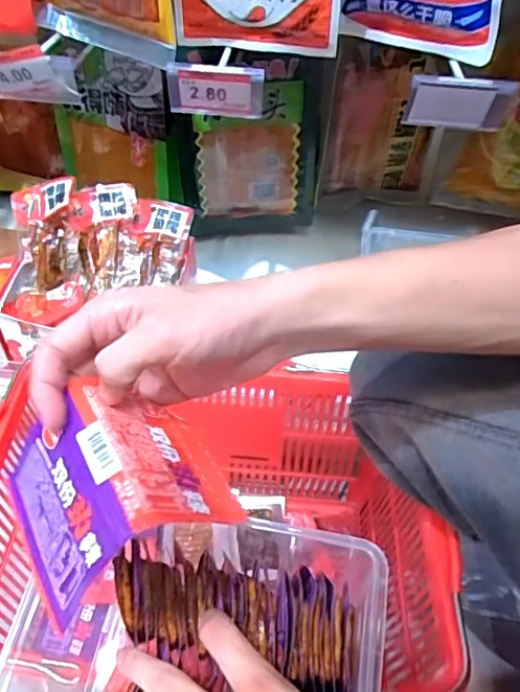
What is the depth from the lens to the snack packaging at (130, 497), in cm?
29.0
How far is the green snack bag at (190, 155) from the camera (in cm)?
77.3
